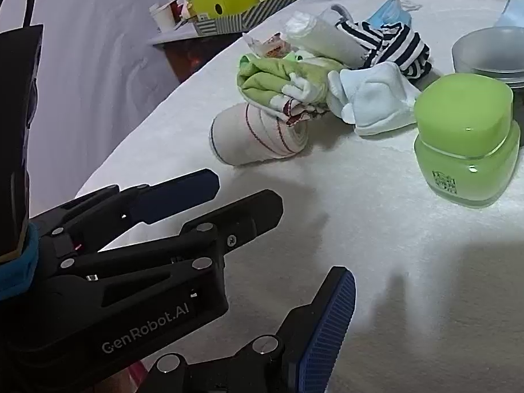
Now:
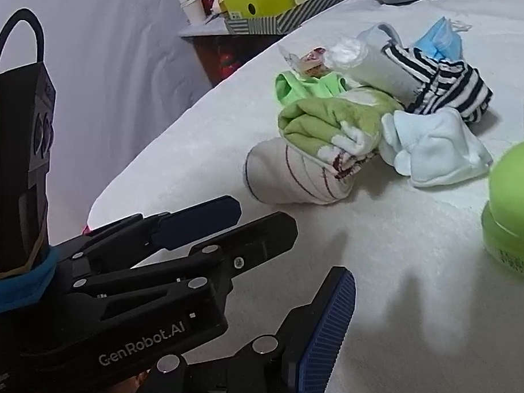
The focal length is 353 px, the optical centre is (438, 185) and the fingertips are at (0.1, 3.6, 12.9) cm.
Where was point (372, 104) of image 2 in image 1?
[321, 65]
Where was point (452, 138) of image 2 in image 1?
[388, 82]
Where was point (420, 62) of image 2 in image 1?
[368, 32]
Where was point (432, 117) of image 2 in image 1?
[371, 69]
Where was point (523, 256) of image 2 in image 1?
[453, 174]
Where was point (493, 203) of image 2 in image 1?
[419, 124]
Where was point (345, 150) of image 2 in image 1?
[294, 97]
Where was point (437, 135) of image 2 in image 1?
[373, 80]
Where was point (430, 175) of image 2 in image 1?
[371, 119]
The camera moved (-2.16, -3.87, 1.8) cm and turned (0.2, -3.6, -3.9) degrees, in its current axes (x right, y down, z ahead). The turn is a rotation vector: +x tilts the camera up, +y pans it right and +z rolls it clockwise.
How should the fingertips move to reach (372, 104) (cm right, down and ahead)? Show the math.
Match in image 1: (321, 65)
Lens distortion: too large to triangulate
Depth ≈ 22.5 cm
Right of the camera ≈ -4.3 cm
Down from the camera ≈ -5.3 cm
Offset = (right, down, depth) - fingertips = (-4.3, -5.3, 22.5) - (0.1, 3.6, 12.9) = (-4.4, -8.9, 9.6) cm
Between the fingers? no
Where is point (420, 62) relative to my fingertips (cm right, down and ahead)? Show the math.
Match in image 1: (368, 32)
Lens distortion: too large to triangulate
Depth ≈ 28.5 cm
Right of the camera ≈ -1.5 cm
Down from the camera ≈ -10.4 cm
Offset = (right, down, depth) - fingertips = (-1.5, -10.4, 28.5) - (0.1, 3.6, 12.9) = (-1.6, -14.0, 15.6) cm
Between the fingers? no
